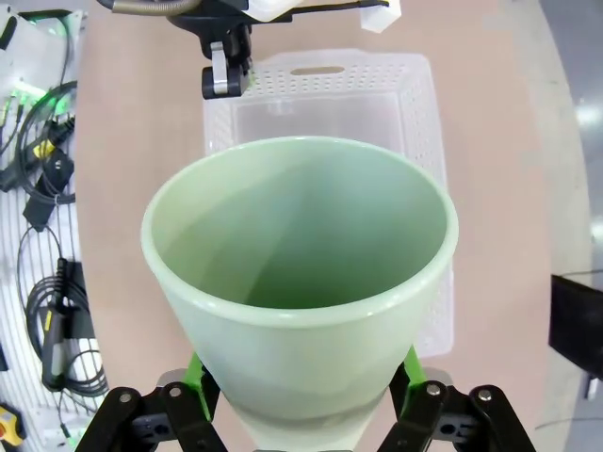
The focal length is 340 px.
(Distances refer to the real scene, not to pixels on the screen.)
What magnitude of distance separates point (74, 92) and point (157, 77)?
27.5cm

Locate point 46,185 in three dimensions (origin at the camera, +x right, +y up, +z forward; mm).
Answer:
(-448, 91, 474)

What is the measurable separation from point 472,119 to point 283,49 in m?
0.234

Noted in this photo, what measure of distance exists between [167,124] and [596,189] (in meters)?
1.763

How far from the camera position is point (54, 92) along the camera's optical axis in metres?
0.464

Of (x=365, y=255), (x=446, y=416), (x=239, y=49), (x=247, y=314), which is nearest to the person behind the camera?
(x=247, y=314)

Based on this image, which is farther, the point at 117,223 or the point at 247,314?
the point at 117,223

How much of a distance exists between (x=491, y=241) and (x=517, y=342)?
14.0cm

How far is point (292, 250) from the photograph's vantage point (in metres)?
0.137

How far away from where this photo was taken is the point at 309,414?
0.090 meters

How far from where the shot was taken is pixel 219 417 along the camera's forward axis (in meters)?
0.370

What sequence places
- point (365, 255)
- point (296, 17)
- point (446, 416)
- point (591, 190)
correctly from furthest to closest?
point (591, 190)
point (296, 17)
point (365, 255)
point (446, 416)

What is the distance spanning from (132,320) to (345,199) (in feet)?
1.137

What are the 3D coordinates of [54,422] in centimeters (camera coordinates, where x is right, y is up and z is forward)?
(-53.8, -39.7, 51.7)

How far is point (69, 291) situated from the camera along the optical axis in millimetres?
488

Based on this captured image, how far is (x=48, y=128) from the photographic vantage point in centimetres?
46.7

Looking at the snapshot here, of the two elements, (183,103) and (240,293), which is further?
(183,103)

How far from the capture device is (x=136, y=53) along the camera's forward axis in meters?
0.349

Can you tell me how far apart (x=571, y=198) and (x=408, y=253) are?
1.605m

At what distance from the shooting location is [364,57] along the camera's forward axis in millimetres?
280

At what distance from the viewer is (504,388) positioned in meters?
0.367

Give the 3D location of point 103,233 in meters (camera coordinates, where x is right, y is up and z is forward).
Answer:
(-0.239, 0.006, 0.360)

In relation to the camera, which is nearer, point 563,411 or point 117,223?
point 117,223
